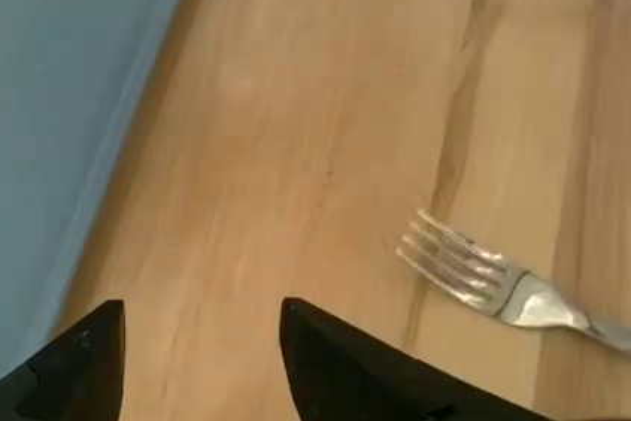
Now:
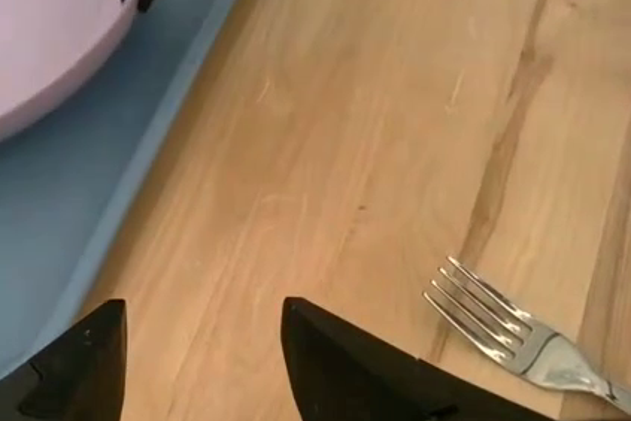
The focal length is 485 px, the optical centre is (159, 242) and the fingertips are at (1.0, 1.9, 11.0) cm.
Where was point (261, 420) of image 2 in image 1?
[252, 394]
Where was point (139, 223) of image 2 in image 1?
[115, 214]
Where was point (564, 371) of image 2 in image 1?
[540, 307]
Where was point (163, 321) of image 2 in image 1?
[148, 306]
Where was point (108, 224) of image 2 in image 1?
[83, 218]
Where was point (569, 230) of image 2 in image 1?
[533, 171]
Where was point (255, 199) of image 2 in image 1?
[225, 177]
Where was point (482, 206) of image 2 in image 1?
[447, 160]
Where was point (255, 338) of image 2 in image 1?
[239, 311]
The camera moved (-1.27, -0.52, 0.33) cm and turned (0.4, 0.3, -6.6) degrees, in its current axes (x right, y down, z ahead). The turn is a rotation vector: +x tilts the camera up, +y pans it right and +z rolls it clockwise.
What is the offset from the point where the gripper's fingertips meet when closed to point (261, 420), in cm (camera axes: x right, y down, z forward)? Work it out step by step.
In image 1: (252, 394)
Lens distortion: small
Without the rotation = (252, 394) rotated by (-0.4, -0.3, 6.6) degrees = (231, 407)
Shift in x = 231 − 261 = -30 px
Pixels from centre = 231 − 159 = 72 px
Depth = (focal length × move right − pixels from centre × move ahead) / shift = (485 × (-1.27) − 72 × 0.33) / (-30) = (-615.95 − 23.76) / (-30) = -639.71 / (-30) = 21.3 cm
Right of the camera = (x − centre x) × depth / focal length = (261 − 159) × 21.3 / 485 = 4.5 cm
Down from the camera = (y − centre y) × depth / focal length = (420 − 242) × 21.3 / 485 = 7.8 cm
From the fingertips = (right, down, depth) − fingertips = (4.5, 7.8, 21.3) − (1.0, 1.9, 11.0) = (3.5, 5.9, 10.3) cm
Between the fingers? no
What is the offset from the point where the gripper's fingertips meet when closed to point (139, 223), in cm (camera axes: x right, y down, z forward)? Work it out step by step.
In image 1: (115, 214)
Lens distortion: small
Without the rotation = (115, 214) rotated by (-0.4, -0.3, 6.6) degrees = (116, 212)
Shift in x = 116 − 139 = -23 px
Pixels from centre = 116 − 159 = -43 px
Depth = (focal length × move right − pixels from centre × move ahead) / shift = (485 × (-1.27) − (-43) × 0.33) / (-23) = (-615.95 − (-14.19)) / (-23) = -601.76 / (-23) = 26.2 cm
Right of the camera = (x − centre x) × depth / focal length = (139 − 159) × 26.2 / 485 = -1.1 cm
Down from the camera = (y − centre y) × depth / focal length = (223 − 242) × 26.2 / 485 = -1.0 cm
From the fingertips = (right, down, depth) − fingertips = (-1.1, -1.0, 26.2) − (1.0, 1.9, 11.0) = (-2.1, -2.9, 15.2) cm
Between the fingers? no
